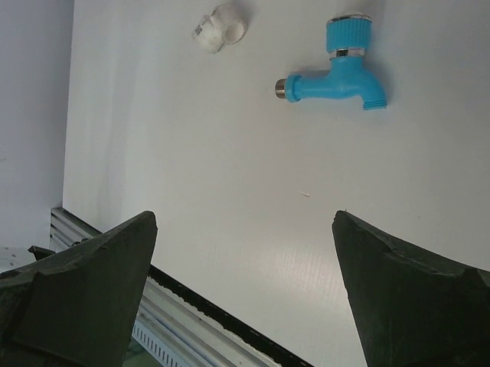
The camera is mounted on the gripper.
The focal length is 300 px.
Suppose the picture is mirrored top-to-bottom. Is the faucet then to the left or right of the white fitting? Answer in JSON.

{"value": "right"}

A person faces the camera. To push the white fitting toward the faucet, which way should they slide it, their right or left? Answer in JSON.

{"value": "left"}

